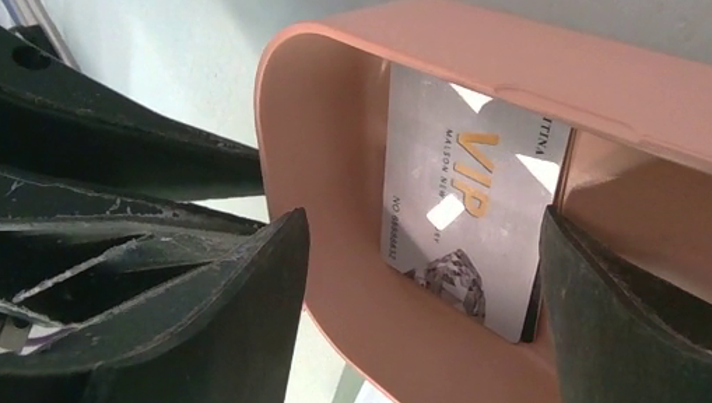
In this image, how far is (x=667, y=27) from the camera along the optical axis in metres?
0.110

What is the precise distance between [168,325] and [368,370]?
10.9 cm

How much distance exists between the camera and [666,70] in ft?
0.337

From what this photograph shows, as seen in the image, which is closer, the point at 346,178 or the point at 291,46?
the point at 291,46

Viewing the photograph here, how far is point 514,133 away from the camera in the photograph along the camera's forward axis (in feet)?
0.469

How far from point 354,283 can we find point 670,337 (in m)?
0.131

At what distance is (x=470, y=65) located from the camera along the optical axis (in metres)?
0.106

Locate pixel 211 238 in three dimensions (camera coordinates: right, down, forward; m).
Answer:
(-0.040, 0.010, 0.177)

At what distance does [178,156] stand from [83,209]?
2.9 cm

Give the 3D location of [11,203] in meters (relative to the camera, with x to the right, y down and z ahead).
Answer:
(-0.085, 0.000, 0.161)

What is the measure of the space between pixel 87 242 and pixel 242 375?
0.342 ft

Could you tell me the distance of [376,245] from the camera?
20.2 cm

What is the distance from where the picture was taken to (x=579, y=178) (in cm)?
13.6

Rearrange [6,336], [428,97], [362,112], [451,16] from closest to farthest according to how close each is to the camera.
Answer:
[451,16] < [428,97] < [362,112] < [6,336]

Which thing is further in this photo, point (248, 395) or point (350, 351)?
point (350, 351)

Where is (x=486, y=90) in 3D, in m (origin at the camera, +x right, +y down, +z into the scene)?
(0.022, -0.018, 0.098)

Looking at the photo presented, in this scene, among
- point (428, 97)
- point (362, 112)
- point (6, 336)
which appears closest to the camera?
point (428, 97)

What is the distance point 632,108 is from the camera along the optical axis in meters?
0.088

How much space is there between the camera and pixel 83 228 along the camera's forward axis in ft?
0.568

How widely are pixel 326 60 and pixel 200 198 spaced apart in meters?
0.067

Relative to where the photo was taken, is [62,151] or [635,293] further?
[62,151]

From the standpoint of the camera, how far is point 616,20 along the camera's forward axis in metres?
0.118

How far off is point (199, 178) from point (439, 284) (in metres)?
0.080
